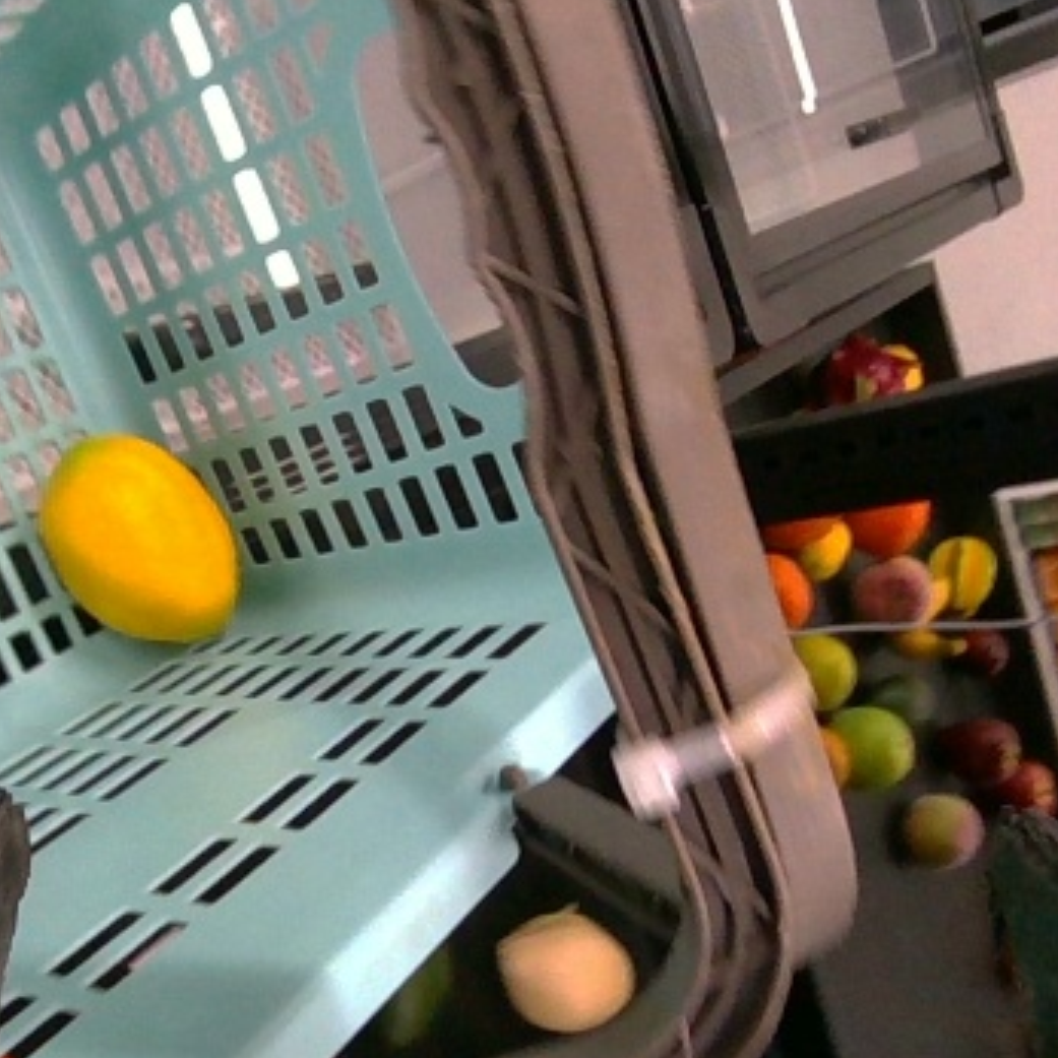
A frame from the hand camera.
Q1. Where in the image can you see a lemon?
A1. 144,538

